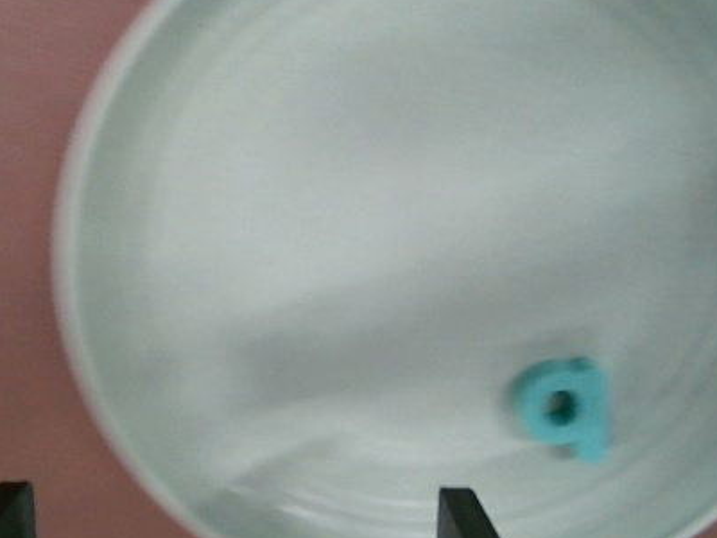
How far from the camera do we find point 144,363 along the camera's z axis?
0.636ft

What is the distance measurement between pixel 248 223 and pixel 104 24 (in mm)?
65

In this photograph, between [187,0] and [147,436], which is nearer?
[187,0]

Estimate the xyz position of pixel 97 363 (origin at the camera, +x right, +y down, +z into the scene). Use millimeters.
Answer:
(-71, 26, 183)

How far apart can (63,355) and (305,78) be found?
113 mm

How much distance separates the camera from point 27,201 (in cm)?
19.1

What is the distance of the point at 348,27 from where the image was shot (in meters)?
0.17

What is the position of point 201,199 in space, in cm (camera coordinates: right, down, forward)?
(-4.3, -1.9, 18.7)

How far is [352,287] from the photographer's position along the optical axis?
0.651ft

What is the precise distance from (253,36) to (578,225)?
0.328ft

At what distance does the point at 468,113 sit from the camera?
0.601 ft

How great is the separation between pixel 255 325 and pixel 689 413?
0.13 meters

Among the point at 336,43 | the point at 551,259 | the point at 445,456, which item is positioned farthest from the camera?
the point at 445,456

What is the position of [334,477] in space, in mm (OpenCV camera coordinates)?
(-8, 65, 218)

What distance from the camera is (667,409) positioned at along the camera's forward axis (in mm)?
210

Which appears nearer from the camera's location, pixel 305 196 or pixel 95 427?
pixel 305 196

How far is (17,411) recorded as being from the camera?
0.21 metres

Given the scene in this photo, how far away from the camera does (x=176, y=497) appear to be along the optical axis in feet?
0.65

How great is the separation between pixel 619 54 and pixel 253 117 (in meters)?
0.09

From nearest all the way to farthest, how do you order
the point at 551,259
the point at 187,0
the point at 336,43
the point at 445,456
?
the point at 187,0 < the point at 336,43 < the point at 551,259 < the point at 445,456

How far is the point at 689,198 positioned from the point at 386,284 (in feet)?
0.27

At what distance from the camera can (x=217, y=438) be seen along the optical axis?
8.16 inches
